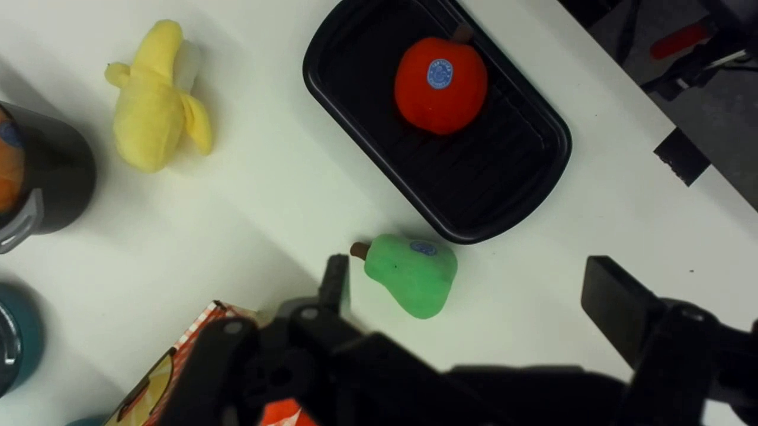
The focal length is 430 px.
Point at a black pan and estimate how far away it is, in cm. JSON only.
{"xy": [504, 183], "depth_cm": 41.9}
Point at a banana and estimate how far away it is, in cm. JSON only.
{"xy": [150, 119], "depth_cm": 36.1}
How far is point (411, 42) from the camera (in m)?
0.41
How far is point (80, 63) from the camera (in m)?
0.41
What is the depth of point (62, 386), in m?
0.41
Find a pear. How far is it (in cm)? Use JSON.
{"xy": [411, 275], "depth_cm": 36.5}
